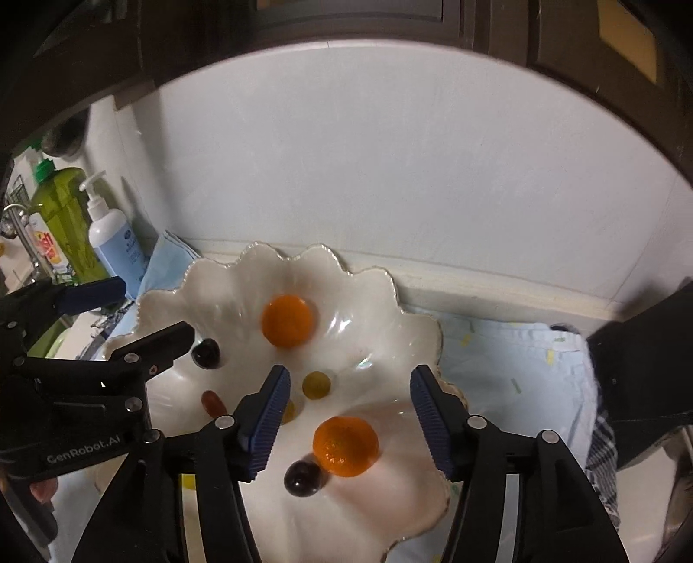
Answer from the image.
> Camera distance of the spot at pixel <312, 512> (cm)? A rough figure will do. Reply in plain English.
Close to 14 cm.
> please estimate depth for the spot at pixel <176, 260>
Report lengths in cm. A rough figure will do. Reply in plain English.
That's 27 cm.
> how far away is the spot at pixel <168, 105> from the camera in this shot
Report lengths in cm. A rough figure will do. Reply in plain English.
It's 15 cm away.
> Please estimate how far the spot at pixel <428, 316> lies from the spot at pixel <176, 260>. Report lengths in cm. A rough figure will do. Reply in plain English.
roughly 28 cm
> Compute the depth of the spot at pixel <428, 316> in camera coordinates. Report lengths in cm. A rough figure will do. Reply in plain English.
Somewhere near 18 cm.
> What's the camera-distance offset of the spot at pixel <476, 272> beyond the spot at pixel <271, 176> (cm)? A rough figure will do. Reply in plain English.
Estimated 3 cm.
